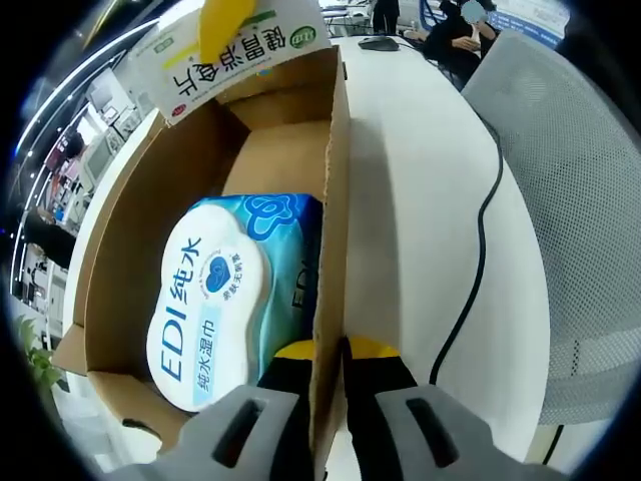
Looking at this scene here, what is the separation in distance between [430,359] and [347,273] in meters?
0.078

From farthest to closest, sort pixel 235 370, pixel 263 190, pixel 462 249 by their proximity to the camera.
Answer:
pixel 263 190
pixel 462 249
pixel 235 370

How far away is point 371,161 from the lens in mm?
173

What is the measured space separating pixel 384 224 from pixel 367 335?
0.248 feet

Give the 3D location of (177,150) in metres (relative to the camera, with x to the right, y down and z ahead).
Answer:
(-0.139, -0.084, 0.138)

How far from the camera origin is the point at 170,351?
0.070m

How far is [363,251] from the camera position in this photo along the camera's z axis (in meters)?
0.141

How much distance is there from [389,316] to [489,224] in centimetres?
10.7

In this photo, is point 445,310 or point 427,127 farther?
point 427,127

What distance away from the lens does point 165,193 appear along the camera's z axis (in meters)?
0.131

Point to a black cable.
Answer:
[481,230]

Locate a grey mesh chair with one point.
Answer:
(570,199)

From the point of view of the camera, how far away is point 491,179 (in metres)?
0.149

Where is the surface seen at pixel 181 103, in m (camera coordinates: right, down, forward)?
(-0.080, -0.074, 0.071)

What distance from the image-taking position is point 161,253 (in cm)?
12.9

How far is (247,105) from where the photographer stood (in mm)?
185

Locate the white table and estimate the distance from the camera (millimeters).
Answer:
[421,199], 151 millimeters

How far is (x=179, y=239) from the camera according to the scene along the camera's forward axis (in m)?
0.094

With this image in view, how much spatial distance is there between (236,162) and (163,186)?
0.092 m

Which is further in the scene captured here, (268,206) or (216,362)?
(268,206)
